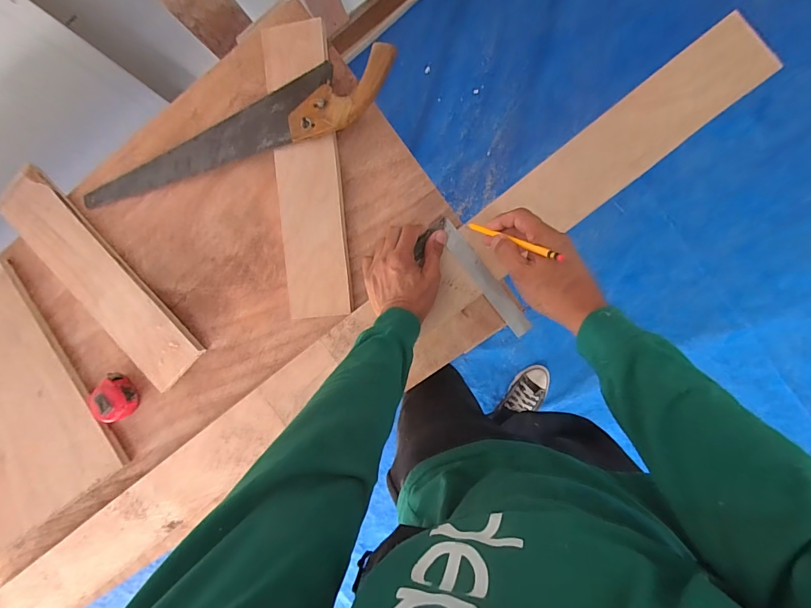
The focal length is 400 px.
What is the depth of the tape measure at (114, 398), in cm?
65.4
